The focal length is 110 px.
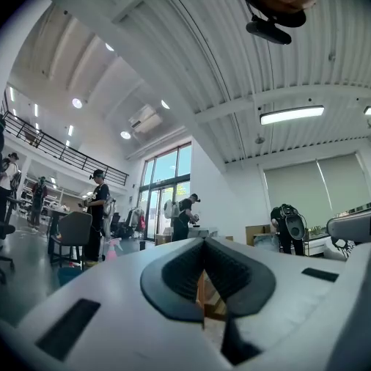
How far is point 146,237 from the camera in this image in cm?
477.1

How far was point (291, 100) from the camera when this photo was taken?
1.054 meters

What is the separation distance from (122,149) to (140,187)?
2883 mm

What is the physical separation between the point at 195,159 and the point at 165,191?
1.987 metres

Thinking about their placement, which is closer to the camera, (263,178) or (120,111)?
(263,178)

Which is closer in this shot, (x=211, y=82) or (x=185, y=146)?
(x=211, y=82)

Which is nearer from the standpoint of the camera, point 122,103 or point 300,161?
point 300,161

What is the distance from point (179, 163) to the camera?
5.088m

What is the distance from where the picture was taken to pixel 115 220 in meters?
4.604

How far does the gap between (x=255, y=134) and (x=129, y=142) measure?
7096 mm

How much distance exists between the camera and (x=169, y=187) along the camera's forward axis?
16.112ft

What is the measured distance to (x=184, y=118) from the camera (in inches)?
64.88

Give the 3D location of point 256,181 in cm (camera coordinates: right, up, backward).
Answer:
(195.2, 9.0, -266.6)

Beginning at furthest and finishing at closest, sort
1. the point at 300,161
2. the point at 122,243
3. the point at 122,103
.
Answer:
1. the point at 122,103
2. the point at 122,243
3. the point at 300,161

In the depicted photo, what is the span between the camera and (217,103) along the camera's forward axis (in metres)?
1.501

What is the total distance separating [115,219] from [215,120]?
17.862 feet

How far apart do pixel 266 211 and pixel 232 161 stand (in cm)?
177.4

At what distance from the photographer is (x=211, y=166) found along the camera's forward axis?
3.640 m

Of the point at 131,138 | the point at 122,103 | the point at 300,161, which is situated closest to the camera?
the point at 300,161

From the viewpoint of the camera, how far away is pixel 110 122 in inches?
212.28

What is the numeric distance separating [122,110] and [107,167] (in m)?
3.217

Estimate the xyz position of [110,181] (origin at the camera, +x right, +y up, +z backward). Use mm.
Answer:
(-4291, 177, -5884)

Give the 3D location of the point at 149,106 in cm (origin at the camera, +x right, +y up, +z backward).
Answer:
(-164.6, 333.9, -409.3)
